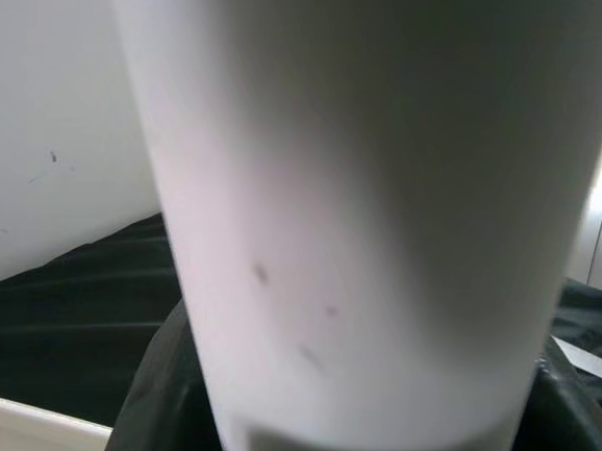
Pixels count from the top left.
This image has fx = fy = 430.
Q1. Tell me the distance between the camera and the spot at x=280, y=31. No need to be exact.
A1. ~0.04 m

Q2. Tell me the distance between the camera and the leg seen at x=376, y=216. No need to be exact.
A2. ~0.05 m

Q3. Tell me the distance between the camera and the spot at x=462, y=148. No need to be exact.
A3. ~0.04 m

Q4. Tell me the distance between the camera and the spot at x=444, y=210. No need to be exact.
A4. ~0.05 m

Q5. Tell me the distance between the camera and the spot at x=248, y=166. No need to be exact.
A5. ~0.05 m

Q6. Tell me the distance between the camera and the spot at x=472, y=27. No need to be exact.
A6. ~0.04 m

Q7. Work out how far the spot at x=346, y=419 is from the camera's viewpoint. No need to be exact.
A7. ~0.06 m

